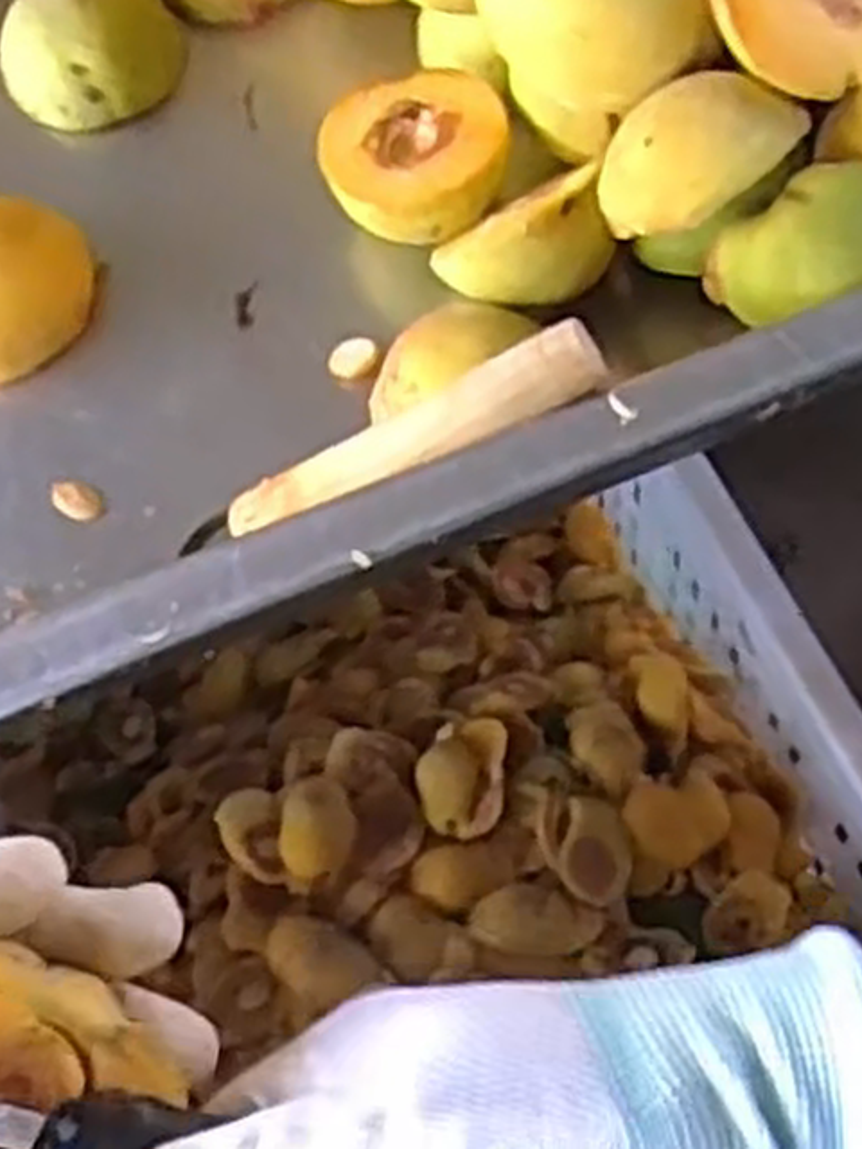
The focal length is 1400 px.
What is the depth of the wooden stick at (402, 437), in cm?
38.6
